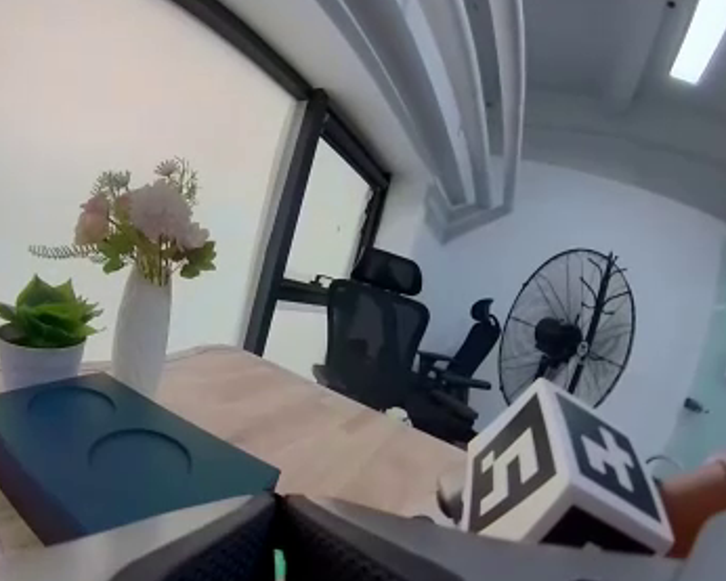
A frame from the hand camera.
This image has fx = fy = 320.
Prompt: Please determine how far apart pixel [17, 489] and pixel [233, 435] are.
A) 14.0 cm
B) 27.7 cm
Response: B

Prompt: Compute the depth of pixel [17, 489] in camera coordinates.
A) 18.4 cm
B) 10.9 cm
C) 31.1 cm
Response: B

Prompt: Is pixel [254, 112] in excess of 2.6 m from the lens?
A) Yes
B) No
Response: B

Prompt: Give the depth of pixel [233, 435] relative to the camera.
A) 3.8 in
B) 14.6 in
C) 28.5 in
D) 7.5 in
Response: B

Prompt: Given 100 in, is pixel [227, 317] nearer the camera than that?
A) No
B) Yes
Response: B

